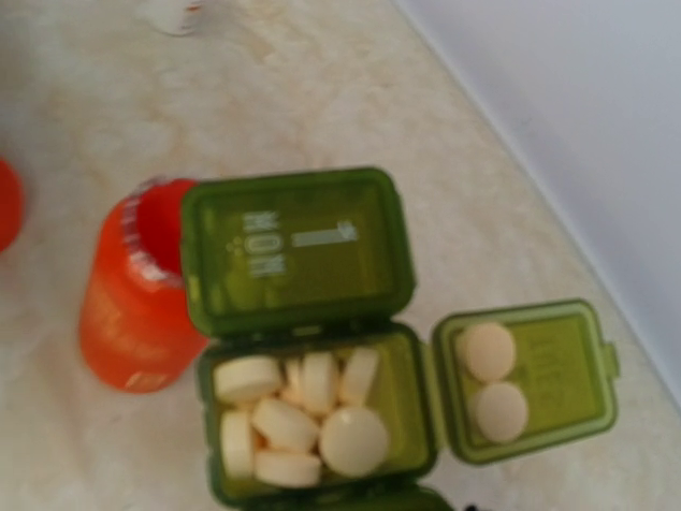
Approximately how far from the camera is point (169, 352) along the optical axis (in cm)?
18.1

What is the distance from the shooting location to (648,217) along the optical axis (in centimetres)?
43.7

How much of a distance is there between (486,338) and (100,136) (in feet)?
0.83

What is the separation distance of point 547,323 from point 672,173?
39.4 centimetres

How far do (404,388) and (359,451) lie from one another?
1.4cm

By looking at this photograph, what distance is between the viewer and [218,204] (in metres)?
0.09

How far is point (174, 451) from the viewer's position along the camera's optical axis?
0.739ft

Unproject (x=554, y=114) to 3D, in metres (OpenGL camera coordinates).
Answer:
(0.193, 0.127, -0.466)

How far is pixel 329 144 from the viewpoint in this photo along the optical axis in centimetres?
36.4

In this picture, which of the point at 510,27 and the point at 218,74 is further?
the point at 510,27

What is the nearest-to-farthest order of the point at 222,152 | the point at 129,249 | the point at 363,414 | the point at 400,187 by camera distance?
the point at 363,414 < the point at 129,249 < the point at 222,152 < the point at 400,187

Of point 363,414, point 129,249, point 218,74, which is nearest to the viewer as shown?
point 363,414

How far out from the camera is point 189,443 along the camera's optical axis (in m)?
0.23

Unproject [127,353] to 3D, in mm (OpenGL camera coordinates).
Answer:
(-77, -36, -189)

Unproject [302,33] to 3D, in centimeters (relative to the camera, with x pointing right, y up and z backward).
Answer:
(-3.0, 17.3, -41.0)

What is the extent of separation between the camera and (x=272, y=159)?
13.08 inches

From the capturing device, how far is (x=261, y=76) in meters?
0.36

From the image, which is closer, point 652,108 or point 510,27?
point 652,108

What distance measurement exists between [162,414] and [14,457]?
0.07 m

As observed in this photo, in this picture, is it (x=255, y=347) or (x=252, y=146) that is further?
(x=252, y=146)

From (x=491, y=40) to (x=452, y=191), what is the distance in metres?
0.18

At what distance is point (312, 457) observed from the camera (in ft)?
0.29
